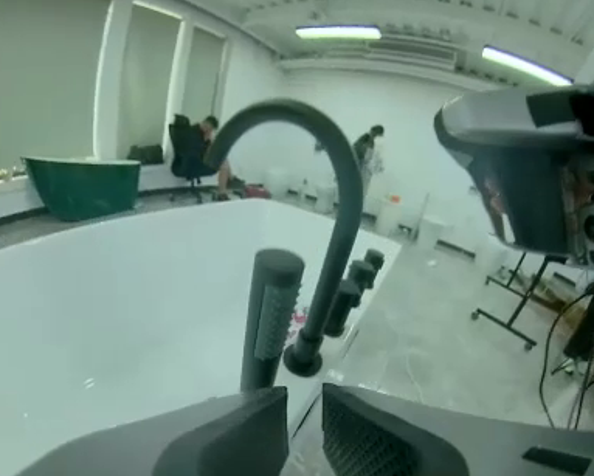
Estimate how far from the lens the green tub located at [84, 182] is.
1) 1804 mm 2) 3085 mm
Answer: 1
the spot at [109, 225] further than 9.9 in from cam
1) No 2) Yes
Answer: 2
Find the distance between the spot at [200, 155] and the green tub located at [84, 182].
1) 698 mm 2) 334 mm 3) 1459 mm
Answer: 3
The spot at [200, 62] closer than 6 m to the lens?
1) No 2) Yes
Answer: 2
